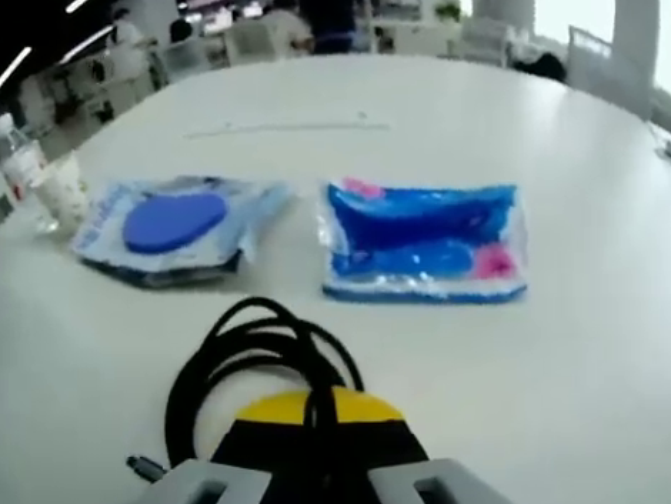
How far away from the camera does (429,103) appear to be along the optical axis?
1.354ft

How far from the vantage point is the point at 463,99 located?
43.6cm

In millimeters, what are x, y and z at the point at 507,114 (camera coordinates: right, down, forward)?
(274, -215, 389)

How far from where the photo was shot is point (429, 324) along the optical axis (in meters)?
0.163

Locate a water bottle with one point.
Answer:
(16, 162)

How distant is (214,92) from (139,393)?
66.4cm

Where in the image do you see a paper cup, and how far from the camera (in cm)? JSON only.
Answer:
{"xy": [64, 192], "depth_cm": 22.0}

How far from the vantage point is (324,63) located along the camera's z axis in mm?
681

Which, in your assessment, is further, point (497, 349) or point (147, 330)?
point (147, 330)

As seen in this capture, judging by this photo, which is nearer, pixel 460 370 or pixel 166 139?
pixel 460 370

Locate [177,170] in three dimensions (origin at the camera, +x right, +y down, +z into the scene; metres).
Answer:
(-0.187, -0.099, 0.320)

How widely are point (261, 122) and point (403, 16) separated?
529.9cm

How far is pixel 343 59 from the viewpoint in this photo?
2.328 feet

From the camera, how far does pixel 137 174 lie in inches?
13.03

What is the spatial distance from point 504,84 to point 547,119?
0.202m

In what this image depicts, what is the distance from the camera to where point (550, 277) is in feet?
0.578

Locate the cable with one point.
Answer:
(257,343)

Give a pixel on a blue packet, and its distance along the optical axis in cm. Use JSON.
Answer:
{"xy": [421, 240], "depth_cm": 19.3}

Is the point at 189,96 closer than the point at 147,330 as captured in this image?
No

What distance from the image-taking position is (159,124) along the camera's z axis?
482 millimetres

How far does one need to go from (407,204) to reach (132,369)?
0.204m
